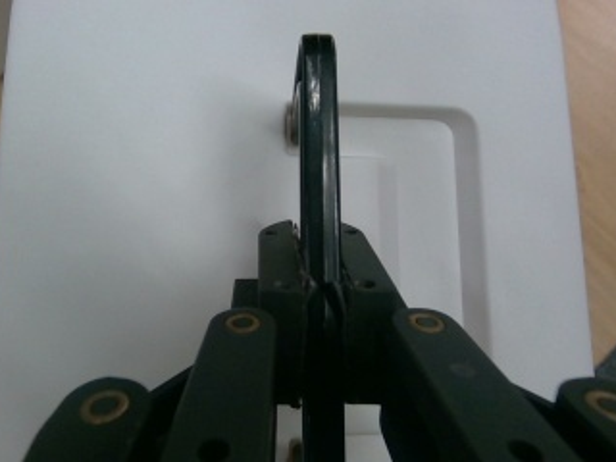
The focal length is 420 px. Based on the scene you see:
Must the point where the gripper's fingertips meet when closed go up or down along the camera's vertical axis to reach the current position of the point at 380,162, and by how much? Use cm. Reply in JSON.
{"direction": "up", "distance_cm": 3.4}

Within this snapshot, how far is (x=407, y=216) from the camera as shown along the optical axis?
174 millimetres

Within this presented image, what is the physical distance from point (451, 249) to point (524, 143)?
53 millimetres

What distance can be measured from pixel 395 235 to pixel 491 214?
38 millimetres

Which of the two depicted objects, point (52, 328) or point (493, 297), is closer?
point (52, 328)

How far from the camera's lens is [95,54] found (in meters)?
0.142

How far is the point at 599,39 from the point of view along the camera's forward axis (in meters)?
0.247

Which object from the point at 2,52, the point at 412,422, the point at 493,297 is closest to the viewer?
the point at 412,422

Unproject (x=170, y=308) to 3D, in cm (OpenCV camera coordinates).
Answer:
(-4.5, 2.5, 13.3)

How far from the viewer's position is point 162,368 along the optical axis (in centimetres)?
12.8

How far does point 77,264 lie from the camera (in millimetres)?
126

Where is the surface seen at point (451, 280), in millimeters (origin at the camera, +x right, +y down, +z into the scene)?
(57, 20, 174)

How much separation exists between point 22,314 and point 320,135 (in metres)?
0.104

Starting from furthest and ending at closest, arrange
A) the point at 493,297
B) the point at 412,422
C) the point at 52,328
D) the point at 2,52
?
the point at 2,52 > the point at 493,297 > the point at 52,328 > the point at 412,422

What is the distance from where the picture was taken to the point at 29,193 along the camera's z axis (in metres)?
0.126

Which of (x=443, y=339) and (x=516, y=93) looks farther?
(x=516, y=93)

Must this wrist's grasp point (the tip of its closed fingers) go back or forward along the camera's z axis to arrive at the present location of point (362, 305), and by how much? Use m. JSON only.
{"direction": "back", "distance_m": 0.035}

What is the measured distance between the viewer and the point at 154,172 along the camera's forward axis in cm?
14.0

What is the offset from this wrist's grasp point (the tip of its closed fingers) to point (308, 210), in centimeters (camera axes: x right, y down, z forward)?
(0.1, -1.1, -2.6)

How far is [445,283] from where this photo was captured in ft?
0.569

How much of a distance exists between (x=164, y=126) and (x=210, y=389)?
0.114 metres

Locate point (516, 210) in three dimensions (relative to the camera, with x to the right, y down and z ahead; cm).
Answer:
(8.3, -0.8, 17.4)

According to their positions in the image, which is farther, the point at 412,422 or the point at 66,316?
the point at 66,316

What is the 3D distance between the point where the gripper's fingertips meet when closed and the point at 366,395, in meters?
0.043

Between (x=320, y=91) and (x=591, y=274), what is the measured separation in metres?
0.204

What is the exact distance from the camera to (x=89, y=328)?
0.124 meters
